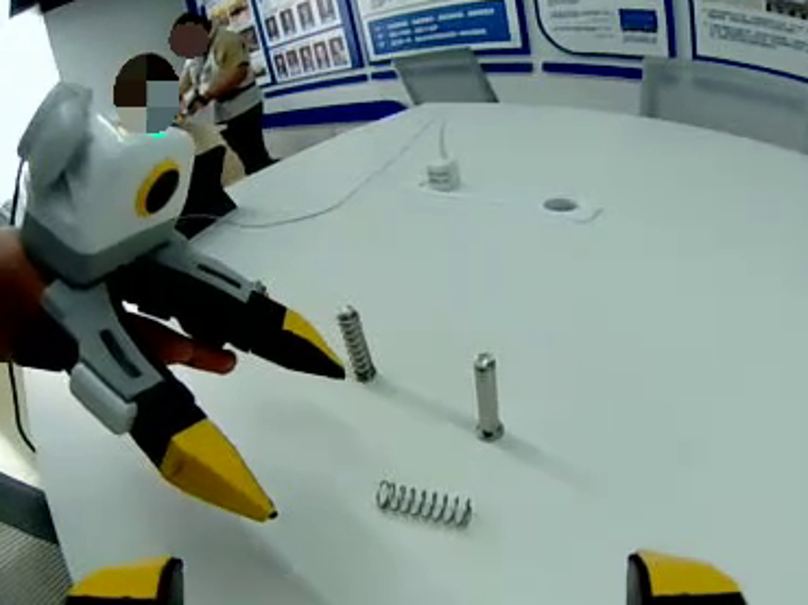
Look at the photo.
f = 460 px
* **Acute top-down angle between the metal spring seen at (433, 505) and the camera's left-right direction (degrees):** 20°
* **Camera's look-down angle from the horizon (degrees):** 33°
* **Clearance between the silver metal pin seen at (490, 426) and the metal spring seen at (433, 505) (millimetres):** 44 mm
